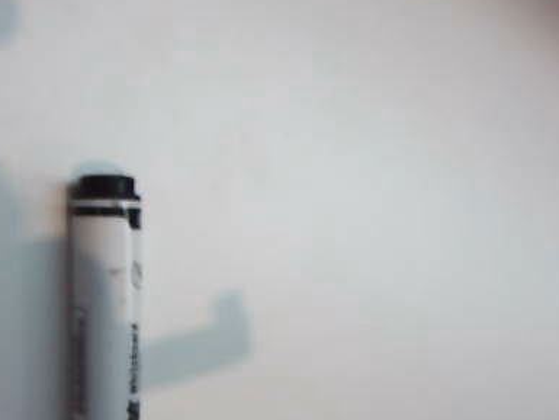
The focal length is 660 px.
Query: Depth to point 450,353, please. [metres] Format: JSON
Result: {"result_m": 0.226}
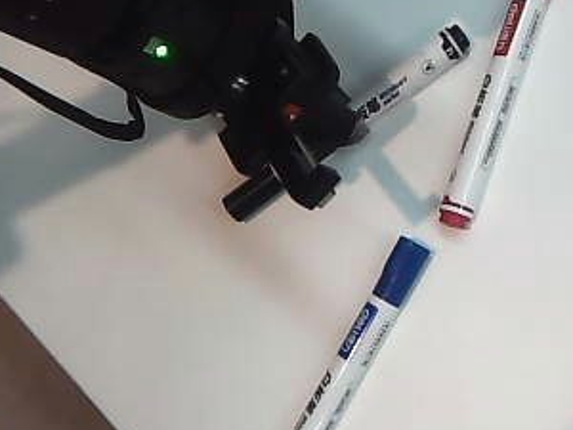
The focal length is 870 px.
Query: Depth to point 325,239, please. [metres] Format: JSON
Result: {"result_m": 0.429}
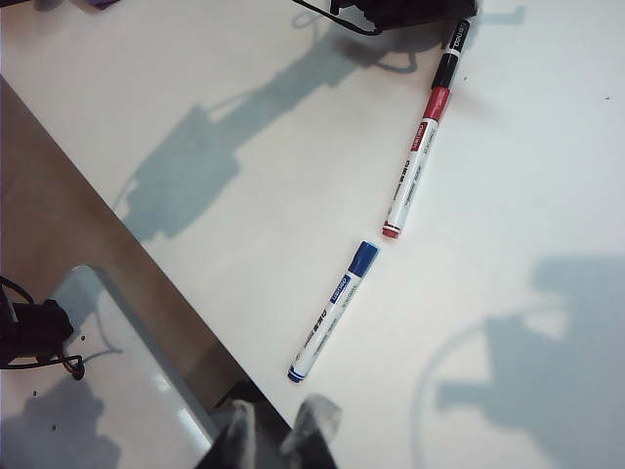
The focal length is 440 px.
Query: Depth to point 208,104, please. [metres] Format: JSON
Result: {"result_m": 0.512}
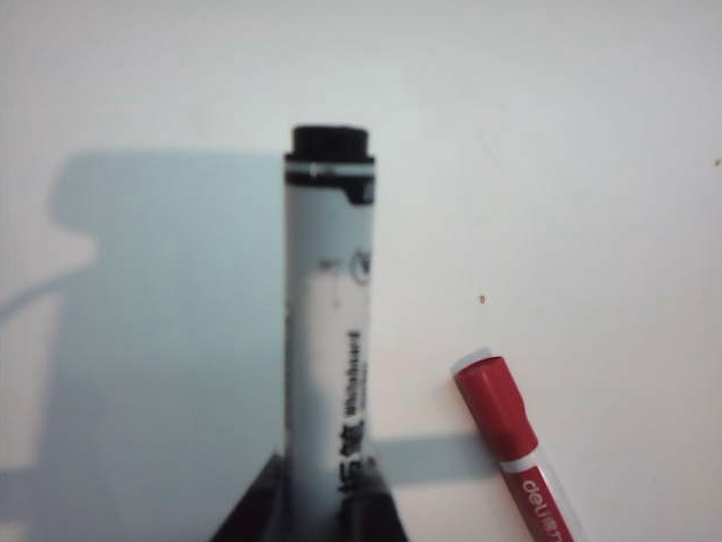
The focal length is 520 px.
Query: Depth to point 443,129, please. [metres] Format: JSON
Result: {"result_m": 0.192}
